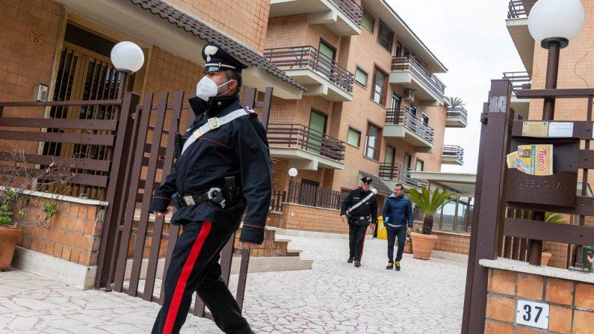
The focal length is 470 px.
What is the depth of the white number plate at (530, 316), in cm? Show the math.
Endpoints: (515, 312), (549, 316)
Physical span ≈ 20.6 cm
Span in pixels = √((549 - 515)² + (316 - 312)²) = 34 px
Distance = focal length × physical span / span in pixels = 470 × 20.6 / 34 = 284.8 cm
